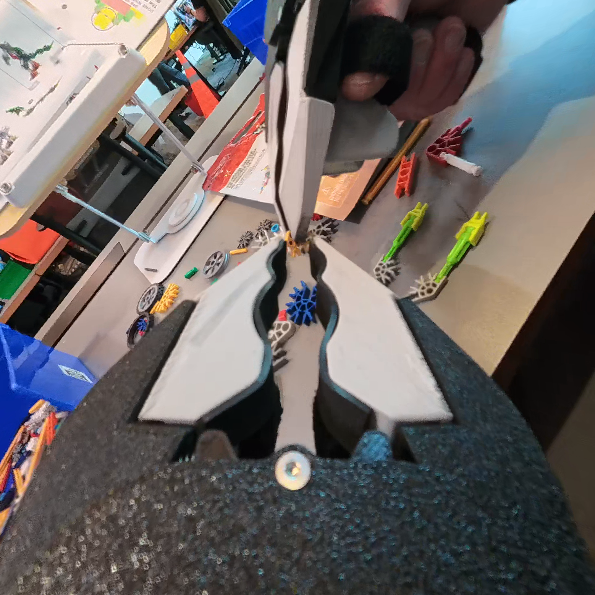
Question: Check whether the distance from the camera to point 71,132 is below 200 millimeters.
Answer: No.

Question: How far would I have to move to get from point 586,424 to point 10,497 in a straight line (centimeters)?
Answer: 54.0

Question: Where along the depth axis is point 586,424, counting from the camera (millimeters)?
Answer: 190

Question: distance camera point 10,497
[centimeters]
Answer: 36.2

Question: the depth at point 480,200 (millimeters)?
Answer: 179

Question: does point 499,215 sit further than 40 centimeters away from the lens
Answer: No.

